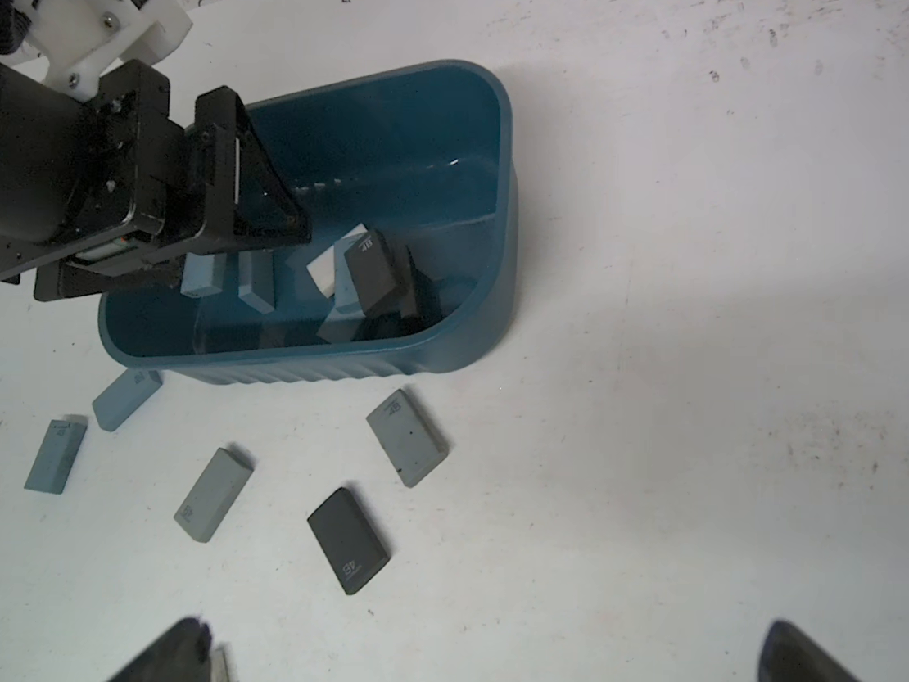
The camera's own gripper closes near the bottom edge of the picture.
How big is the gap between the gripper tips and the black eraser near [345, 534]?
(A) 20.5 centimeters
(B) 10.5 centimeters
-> (A)
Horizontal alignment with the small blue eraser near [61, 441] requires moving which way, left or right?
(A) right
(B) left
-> (B)
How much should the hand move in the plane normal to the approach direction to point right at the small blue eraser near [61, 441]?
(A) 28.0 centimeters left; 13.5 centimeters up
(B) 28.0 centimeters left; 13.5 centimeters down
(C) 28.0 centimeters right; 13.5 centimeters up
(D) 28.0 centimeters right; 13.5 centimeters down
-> (B)
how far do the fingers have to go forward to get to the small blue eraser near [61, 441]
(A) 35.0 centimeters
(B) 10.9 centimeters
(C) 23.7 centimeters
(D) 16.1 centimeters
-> (C)
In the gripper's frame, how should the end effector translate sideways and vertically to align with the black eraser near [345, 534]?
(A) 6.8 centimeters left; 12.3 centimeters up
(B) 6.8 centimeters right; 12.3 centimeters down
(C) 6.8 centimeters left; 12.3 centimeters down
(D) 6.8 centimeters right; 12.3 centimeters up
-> (C)
